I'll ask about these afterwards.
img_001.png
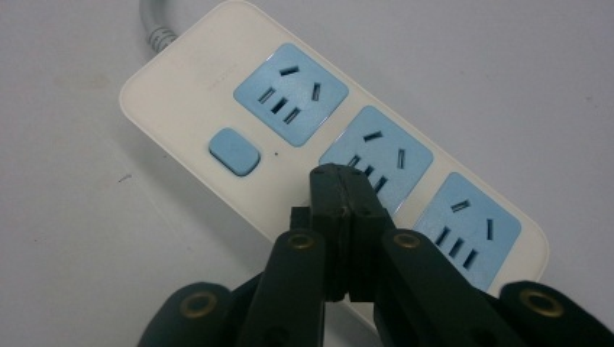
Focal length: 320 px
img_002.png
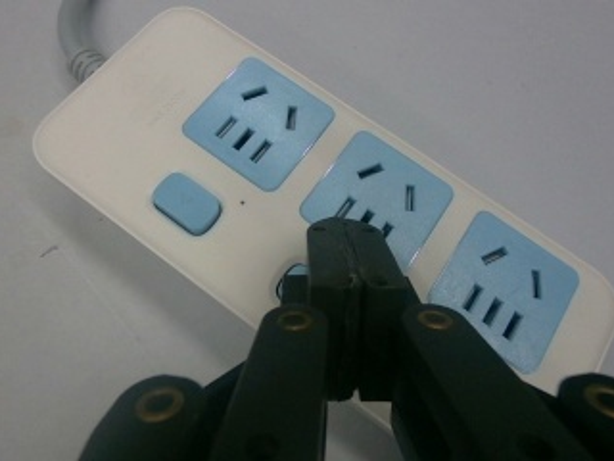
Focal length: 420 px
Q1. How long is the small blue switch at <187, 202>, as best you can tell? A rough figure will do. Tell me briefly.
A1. Looks like 19 mm.

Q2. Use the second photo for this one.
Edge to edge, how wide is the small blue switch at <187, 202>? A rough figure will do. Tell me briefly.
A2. 13 mm, roughly.

